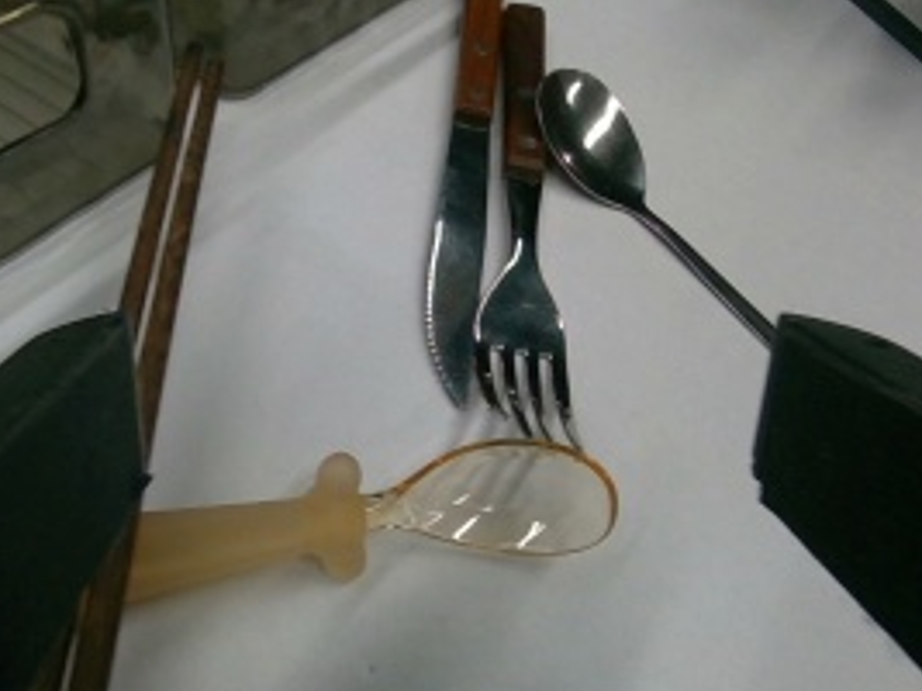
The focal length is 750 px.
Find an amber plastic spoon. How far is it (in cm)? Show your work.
Pixel: (412, 509)
Opposite edges: (139, 539), (613, 486)
Span in the image = √((613 - 139)² + (539 - 486)²) = 477 px
Real span ≈ 10.4 cm
Depth = focal length × real span / span in the image = 750 × 10.4 / 477 = 16.4 cm
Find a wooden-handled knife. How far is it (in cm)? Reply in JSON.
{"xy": [464, 233], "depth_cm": 21.7}
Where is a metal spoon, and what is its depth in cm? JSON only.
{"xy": [592, 146], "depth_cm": 23.7}
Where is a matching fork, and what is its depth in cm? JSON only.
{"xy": [516, 271], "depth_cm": 21.1}
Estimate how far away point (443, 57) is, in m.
0.280
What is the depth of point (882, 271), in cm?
23.4
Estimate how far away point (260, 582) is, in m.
0.153
